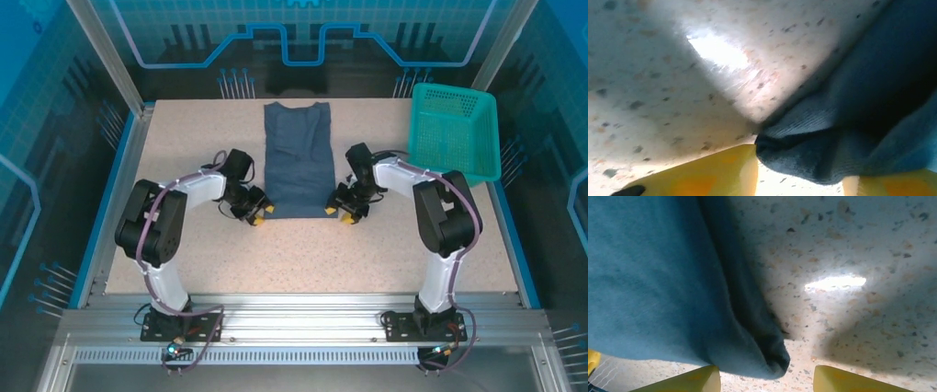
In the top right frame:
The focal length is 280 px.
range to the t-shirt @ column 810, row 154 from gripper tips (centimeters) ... 0.4
